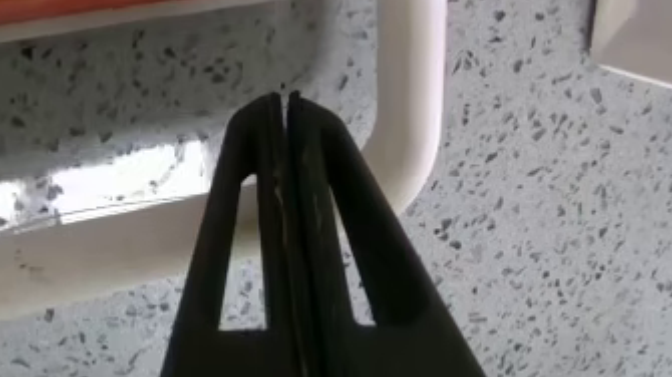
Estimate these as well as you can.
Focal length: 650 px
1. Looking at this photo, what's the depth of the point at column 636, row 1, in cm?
16.6 cm
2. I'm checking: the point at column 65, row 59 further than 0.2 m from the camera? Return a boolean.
false
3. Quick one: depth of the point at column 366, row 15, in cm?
15.2 cm
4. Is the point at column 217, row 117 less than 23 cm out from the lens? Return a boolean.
true
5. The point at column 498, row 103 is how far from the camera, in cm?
17.9 cm
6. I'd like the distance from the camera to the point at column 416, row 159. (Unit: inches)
6.0 in
